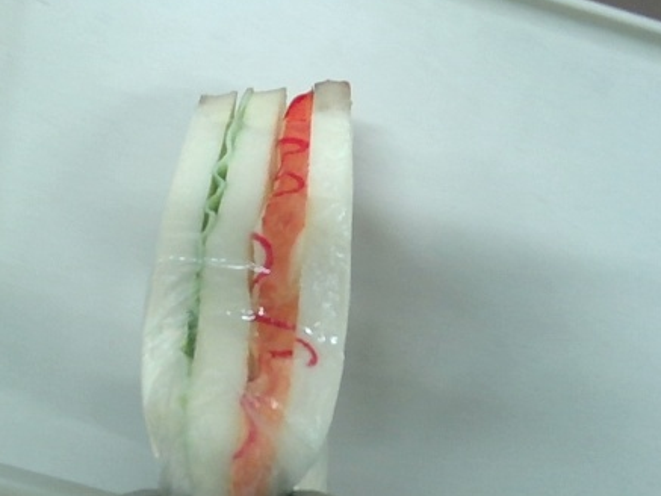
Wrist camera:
How far off is the sandwich near 256,315 from whoever took this picture (cm)?
=> 13.0 centimetres
Which is further off, the spot at 319,440 or the spot at 89,43?
=> the spot at 89,43
What depth would a depth sensor at the camera report for the spot at 106,347 (cm)?
=> 24.3 centimetres
Is the spot at 244,130 at a shallower depth than the tray near 549,209? True or false?
=> true
distance from camera to the spot at 138,304 (cm)?
=> 23.9 centimetres
Where along the depth axis is the spot at 102,378, counting from the camera (cm)?
=> 24.6 centimetres
How far off is the spot at 499,114 from whoever took this picture (cm)?
=> 22.5 centimetres
Give me the direct distance from the tray near 549,209 to the sandwich near 256,315. (in cm)
=> 14.6 centimetres
